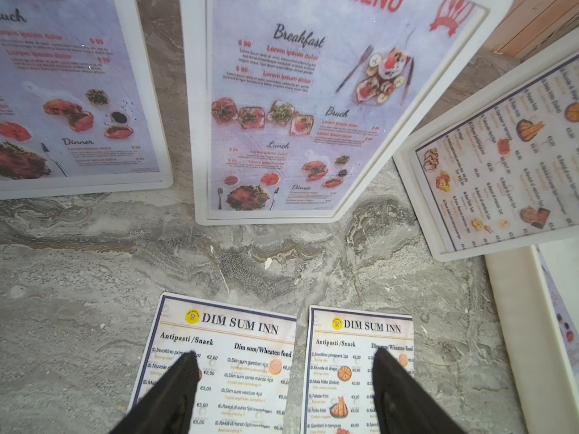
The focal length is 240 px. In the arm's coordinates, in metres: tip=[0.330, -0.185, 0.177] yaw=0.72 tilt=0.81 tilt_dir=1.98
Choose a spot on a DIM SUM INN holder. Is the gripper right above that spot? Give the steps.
DIM SUM INN holder: pixel (487, 15)
Going straight down, the gripper lands at: (236, 323)
Offset right in the picture ≈ 0.101 m
Offset up in the picture ≈ 0.156 m
Picture right, in the arm's axes = (cos(yaw), sin(yaw)) = (cos(0.72), sin(0.72)) = (0.752, 0.659)
Picture up, in the arm's axes = (-sin(yaw), cos(yaw)) = (-0.659, 0.752)
Move = offset right · picture right + offset up · picture up = 0.101 · (0.752, 0.659) + 0.156 · (-0.659, 0.752) = (-0.027, 0.184) m
New position = tip + move = (0.330, -0.185) + (-0.027, 0.184) = (0.303, -0.001) m
Distance to move = √((-0.027)² + 0.184²) = 0.186 m
Lined up (within 0.02 m)? 0.186 ≥ 0.02, so no
